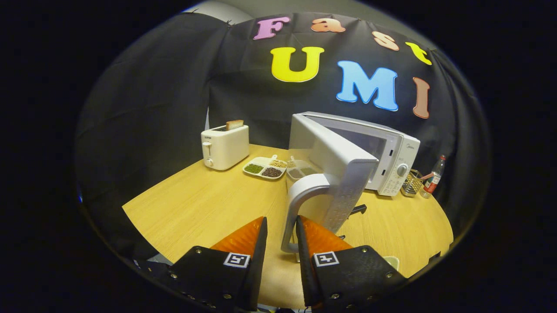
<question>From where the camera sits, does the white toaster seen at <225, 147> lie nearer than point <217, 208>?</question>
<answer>No</answer>
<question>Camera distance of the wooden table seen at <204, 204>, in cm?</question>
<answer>33.0 centimetres</answer>
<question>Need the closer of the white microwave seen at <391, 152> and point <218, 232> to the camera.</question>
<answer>Point <218, 232></answer>
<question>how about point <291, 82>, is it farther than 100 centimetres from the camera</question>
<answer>No</answer>
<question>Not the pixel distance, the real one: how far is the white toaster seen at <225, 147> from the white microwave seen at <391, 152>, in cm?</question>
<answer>53.5 centimetres</answer>
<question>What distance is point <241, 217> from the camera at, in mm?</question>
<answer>301 millimetres</answer>
